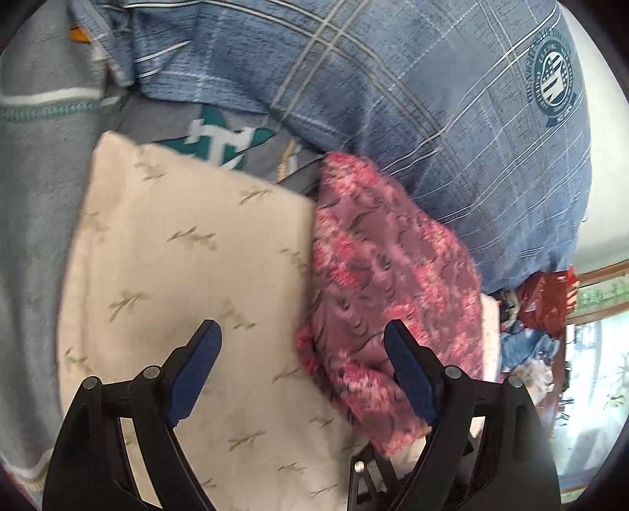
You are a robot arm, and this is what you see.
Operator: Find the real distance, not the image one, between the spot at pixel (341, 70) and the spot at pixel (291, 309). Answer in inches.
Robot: About 7.0 inches.
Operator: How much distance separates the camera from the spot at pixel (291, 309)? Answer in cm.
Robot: About 14.3 centimetres.
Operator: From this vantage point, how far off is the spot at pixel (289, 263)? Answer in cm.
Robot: About 14.7 centimetres.
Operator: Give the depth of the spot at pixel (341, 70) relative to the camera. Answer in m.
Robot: About 0.143 metres.
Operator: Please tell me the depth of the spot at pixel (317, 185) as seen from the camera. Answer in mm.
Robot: About 184 millimetres.
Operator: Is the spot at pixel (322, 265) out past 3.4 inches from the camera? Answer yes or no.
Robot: Yes.
